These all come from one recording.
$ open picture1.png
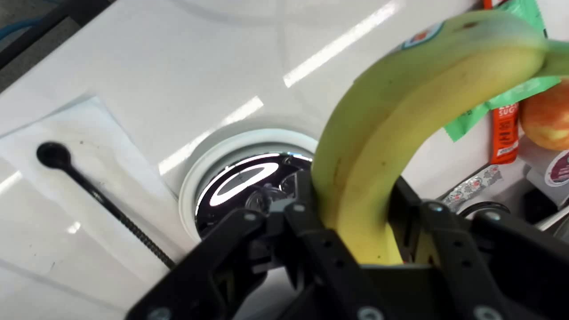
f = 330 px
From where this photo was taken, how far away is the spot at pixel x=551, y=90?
28.4 cm
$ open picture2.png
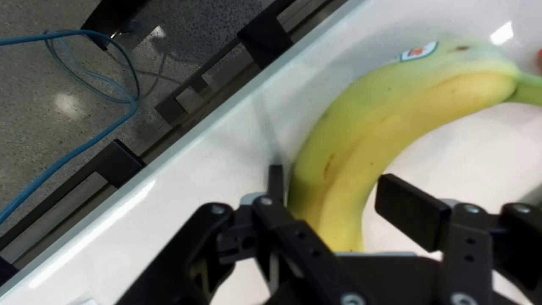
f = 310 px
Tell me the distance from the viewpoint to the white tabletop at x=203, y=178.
16.8 cm
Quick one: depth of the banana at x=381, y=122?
13.1 cm
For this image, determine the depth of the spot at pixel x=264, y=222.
11.0 cm
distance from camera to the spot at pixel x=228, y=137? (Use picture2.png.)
16.1 cm
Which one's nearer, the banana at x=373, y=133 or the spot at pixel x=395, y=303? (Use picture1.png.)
the spot at pixel x=395, y=303
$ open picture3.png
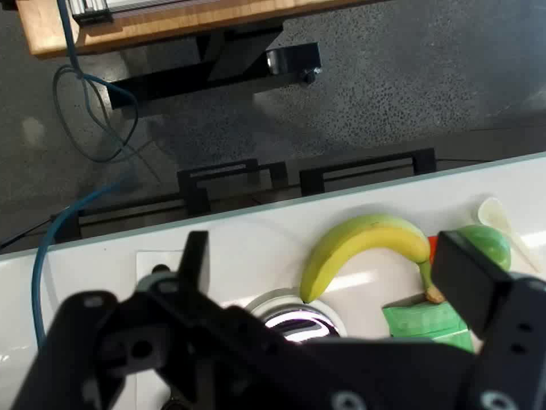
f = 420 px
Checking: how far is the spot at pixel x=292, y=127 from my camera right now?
140.5 cm
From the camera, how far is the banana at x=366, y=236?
50.1 cm
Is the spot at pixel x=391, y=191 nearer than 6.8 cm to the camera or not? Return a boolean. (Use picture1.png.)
false
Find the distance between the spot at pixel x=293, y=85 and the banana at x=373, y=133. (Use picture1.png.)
14.0 cm
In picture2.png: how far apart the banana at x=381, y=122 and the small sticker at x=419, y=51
4.3 cm
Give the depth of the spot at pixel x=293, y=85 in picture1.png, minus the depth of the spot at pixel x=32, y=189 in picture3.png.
-96.4 cm
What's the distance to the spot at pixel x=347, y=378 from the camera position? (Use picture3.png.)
7.7 cm
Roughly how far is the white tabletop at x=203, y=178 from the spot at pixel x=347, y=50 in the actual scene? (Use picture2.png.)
9.8 cm
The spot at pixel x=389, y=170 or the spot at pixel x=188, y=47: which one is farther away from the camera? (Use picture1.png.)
the spot at pixel x=188, y=47
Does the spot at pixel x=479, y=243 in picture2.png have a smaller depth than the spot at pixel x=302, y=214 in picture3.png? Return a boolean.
true
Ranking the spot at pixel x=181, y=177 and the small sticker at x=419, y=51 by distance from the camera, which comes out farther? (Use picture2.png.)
the spot at pixel x=181, y=177
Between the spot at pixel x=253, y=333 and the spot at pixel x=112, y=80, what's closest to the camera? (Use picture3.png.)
the spot at pixel x=253, y=333
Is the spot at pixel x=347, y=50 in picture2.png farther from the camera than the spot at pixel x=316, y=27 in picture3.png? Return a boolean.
false
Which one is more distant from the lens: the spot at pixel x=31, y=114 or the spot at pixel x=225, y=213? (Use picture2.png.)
the spot at pixel x=31, y=114
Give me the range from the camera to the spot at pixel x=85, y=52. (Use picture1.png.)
21.5 cm
